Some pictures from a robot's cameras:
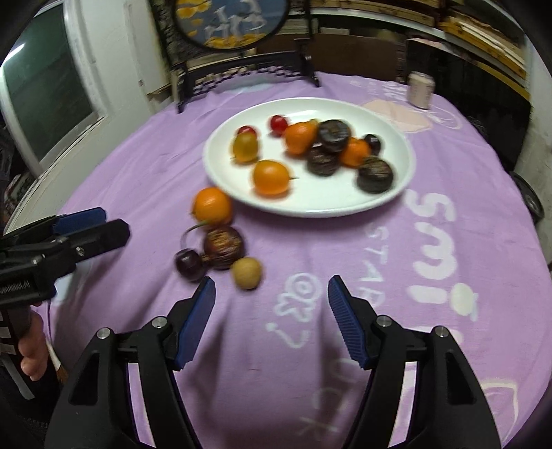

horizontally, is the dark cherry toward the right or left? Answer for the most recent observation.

left

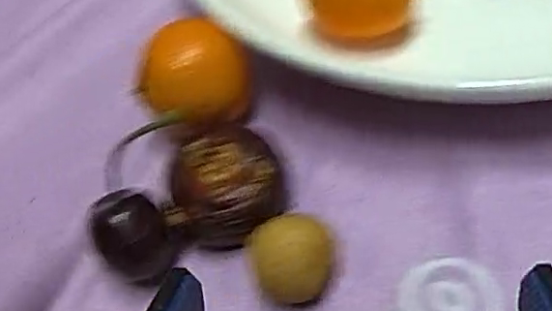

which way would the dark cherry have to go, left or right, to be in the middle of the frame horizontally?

right

